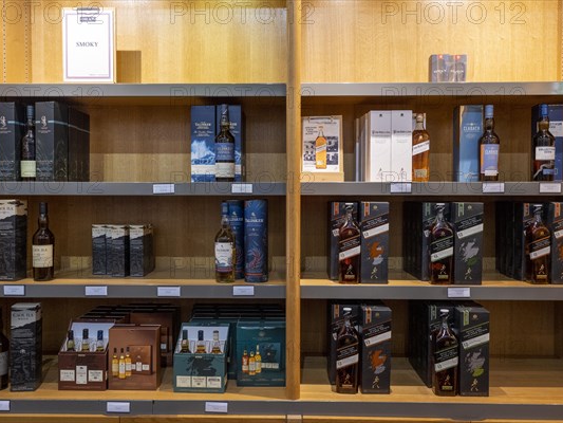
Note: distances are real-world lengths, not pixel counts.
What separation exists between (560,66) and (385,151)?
114cm

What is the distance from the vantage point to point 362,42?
2.59m

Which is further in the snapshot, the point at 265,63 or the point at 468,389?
the point at 265,63

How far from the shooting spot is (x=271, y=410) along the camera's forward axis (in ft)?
6.85

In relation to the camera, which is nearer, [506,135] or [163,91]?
[163,91]

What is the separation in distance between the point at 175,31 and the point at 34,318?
161 centimetres

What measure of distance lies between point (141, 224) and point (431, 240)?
4.74 feet

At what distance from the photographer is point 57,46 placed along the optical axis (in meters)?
2.59

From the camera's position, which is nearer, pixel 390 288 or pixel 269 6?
pixel 390 288

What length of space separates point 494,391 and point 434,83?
1.42 metres

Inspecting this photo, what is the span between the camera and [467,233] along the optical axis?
7.12ft

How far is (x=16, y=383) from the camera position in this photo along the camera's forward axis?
2.16m

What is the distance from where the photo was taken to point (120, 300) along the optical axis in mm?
2630

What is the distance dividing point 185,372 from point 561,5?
2.63 meters

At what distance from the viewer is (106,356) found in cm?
218

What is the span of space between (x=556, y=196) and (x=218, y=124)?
1694 millimetres

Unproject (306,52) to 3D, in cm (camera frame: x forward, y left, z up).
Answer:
(259, -13, 85)

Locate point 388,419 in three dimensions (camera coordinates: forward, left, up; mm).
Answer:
(2078, -455, -886)

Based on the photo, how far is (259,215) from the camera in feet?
7.28

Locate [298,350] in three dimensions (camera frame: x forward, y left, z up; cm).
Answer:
(211, -7, -61)

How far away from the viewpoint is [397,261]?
2.61 meters
